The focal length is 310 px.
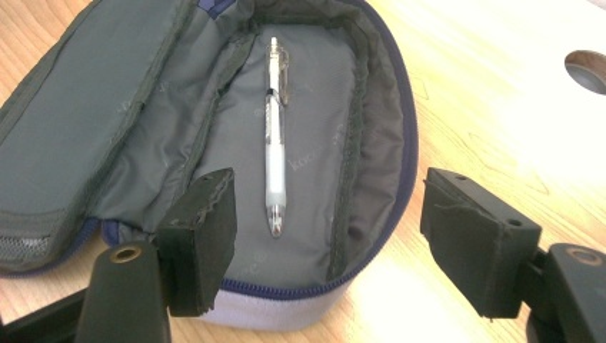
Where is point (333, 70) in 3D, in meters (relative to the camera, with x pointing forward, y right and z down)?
(0.217, 0.022, -0.070)

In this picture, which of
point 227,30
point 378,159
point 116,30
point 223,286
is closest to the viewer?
point 223,286

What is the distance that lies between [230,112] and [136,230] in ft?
0.302

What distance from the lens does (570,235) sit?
0.187m

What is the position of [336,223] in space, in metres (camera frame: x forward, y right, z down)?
(0.169, 0.019, 0.029)

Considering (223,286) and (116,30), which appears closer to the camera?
(223,286)

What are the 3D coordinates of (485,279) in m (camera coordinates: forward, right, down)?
(0.072, 0.042, 0.025)

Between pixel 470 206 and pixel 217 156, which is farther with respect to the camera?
pixel 217 156

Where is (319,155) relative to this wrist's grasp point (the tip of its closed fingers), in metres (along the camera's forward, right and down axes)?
(0.078, 0.002, -0.016)

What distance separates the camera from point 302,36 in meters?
0.234

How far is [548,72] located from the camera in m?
0.248

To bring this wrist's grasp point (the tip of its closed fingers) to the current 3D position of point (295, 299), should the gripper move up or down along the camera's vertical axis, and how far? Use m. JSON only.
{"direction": "down", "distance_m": 0.045}

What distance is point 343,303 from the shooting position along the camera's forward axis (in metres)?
0.164

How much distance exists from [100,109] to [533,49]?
329mm

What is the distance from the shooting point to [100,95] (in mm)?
182

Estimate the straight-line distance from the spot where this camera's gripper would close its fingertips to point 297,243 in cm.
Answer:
6.1

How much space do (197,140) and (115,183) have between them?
0.176ft

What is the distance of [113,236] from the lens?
149 mm

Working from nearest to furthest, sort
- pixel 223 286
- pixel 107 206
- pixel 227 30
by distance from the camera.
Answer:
1. pixel 223 286
2. pixel 107 206
3. pixel 227 30

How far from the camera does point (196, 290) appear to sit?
6.9cm

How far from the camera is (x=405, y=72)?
0.617 feet

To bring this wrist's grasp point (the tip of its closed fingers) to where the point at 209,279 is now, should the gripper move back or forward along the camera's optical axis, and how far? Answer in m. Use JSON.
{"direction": "back", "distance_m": 0.038}

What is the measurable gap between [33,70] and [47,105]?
0.145 feet

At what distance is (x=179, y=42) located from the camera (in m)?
0.201

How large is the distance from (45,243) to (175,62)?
0.403 ft

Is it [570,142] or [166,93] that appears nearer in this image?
[166,93]

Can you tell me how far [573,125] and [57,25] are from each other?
1.329ft
